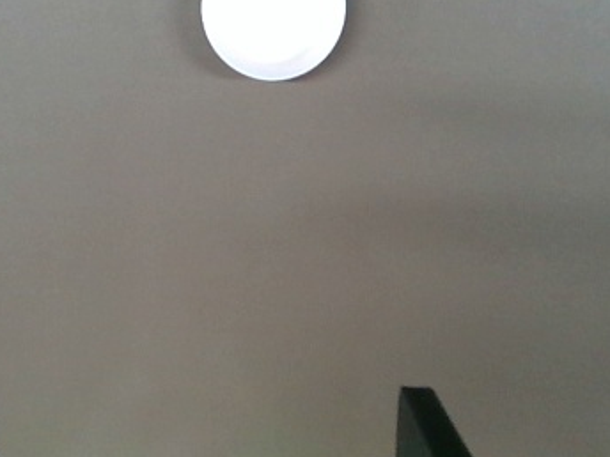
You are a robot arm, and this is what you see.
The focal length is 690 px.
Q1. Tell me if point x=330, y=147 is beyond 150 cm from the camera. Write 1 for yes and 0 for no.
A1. 0

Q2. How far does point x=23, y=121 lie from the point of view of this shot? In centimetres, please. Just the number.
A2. 62

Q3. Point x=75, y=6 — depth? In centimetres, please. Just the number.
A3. 59

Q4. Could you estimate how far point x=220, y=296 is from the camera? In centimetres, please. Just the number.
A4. 69

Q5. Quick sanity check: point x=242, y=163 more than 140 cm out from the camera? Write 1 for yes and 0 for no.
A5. 0

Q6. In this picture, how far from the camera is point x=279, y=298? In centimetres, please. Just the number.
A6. 69

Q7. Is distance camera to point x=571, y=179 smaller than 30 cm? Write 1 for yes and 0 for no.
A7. 0

